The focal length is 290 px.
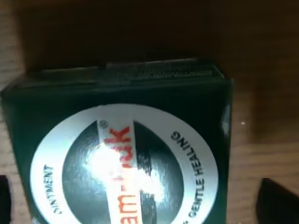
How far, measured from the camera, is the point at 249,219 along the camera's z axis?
0.436 ft

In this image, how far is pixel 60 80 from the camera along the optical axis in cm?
8.2

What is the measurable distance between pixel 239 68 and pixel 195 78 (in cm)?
3.1

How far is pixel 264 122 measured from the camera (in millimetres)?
111

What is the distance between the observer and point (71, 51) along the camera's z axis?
3.74 inches

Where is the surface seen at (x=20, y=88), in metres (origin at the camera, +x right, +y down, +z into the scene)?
(-0.034, -0.006, 0.076)

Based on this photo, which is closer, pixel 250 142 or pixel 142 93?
pixel 142 93

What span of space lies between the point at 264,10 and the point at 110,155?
0.216 ft

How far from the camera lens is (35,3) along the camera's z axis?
87 mm

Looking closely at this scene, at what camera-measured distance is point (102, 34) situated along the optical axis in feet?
0.305

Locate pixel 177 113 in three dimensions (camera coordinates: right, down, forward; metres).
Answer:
(0.007, 0.000, 0.075)

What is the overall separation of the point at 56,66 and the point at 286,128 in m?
0.087

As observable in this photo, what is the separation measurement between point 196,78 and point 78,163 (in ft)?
0.130

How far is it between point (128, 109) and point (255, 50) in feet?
0.167

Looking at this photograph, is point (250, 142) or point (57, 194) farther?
point (250, 142)

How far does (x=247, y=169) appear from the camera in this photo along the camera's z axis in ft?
0.395

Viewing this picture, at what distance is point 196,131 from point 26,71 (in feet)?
0.198

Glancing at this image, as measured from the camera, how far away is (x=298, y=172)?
0.402 ft

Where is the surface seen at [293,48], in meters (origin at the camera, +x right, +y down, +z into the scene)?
(0.048, -0.021, 0.099)

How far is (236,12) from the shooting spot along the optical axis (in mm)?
93
